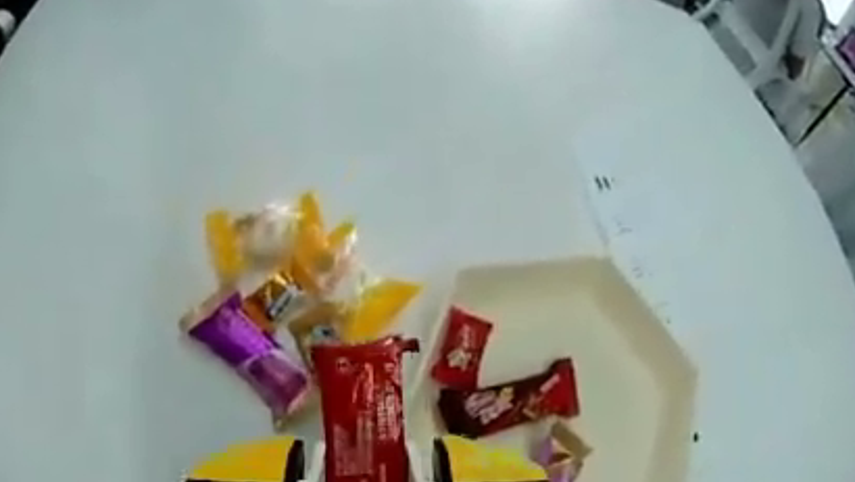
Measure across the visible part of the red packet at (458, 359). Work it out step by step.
Real size ≈ 4.2 cm
Opposite edges: (450, 386), (472, 316)
Apparent size = √((472 - 450)² + (386 - 316)²) = 73 px
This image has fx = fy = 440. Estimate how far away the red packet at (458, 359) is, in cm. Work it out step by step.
Distance from the camera = focal length × real size / apparent size = 440 × 4.2 / 73 = 25.3 cm
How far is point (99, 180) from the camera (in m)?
0.279
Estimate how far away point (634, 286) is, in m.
0.259
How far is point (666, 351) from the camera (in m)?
0.247
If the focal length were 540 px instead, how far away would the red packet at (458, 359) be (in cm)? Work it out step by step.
Distance from the camera = focal length × real size / apparent size = 540 × 4.2 / 73 = 31.1 cm
